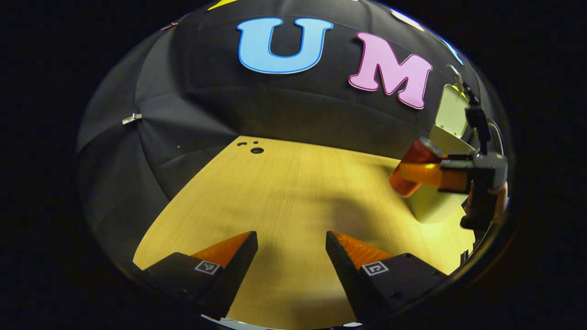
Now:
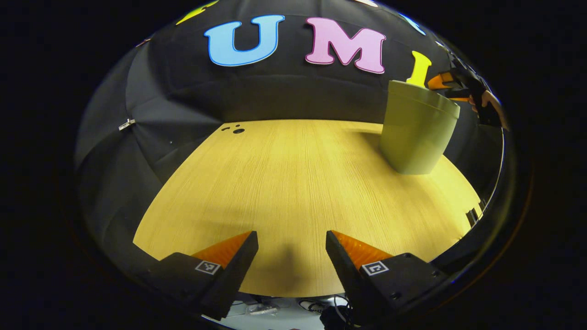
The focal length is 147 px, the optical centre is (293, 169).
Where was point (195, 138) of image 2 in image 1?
[205, 147]
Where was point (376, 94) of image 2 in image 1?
[408, 130]
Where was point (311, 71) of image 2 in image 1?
[350, 95]
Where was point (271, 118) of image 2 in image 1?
[294, 139]
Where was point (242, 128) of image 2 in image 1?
[261, 147]
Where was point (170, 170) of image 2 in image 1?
[172, 176]
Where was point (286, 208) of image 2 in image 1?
[312, 264]
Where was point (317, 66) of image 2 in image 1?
[358, 91]
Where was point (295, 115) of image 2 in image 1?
[321, 141]
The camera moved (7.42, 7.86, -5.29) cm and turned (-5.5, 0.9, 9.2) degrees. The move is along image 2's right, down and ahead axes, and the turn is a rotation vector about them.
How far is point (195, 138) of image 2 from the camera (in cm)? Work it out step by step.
Match in image 1: (205, 147)
Lens distortion: too large to triangulate
Estimated depth ≈ 64.4 cm
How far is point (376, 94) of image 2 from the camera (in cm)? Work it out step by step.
Match in image 1: (408, 130)
Lens distortion: too large to triangulate
Estimated depth ≈ 53.1 cm
